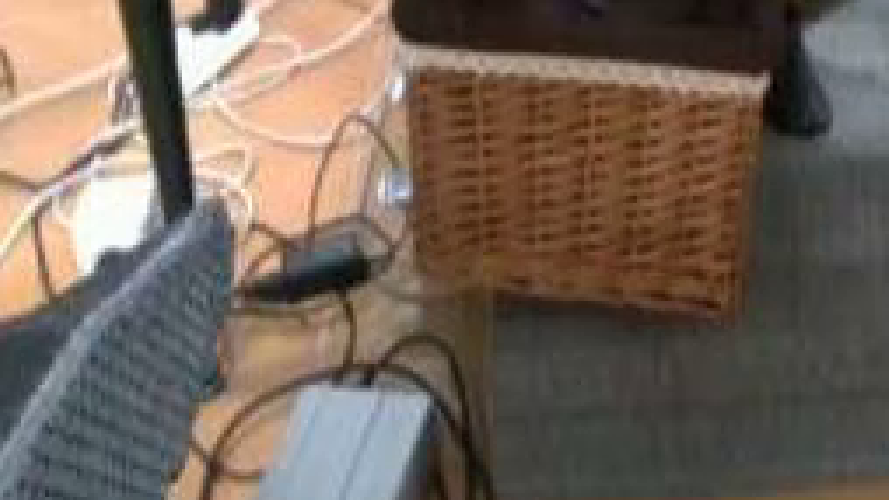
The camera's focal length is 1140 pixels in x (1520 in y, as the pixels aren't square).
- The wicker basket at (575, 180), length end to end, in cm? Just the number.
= 29.0
